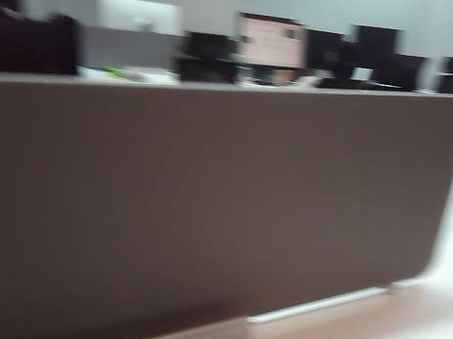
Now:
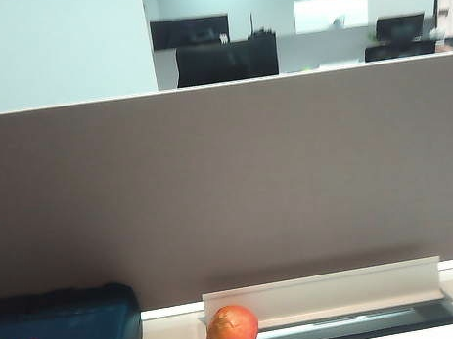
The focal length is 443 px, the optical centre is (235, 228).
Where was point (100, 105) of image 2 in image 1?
out of view
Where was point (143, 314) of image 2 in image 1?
out of view
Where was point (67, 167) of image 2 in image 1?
out of view
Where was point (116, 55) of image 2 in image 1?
out of view
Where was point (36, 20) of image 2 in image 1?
out of view
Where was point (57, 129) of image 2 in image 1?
out of view
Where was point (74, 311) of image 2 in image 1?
out of view
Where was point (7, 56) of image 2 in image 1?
out of view
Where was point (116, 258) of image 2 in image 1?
out of view
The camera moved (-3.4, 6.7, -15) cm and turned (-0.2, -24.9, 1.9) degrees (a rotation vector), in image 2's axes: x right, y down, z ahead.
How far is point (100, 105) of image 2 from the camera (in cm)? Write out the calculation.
Match in image 1: out of view, so can't triangulate
Depth by eye ~ 56.2 cm
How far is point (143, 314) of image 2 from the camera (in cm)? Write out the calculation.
Match in image 1: out of view, so can't triangulate
Depth by eye ~ 69.9 cm
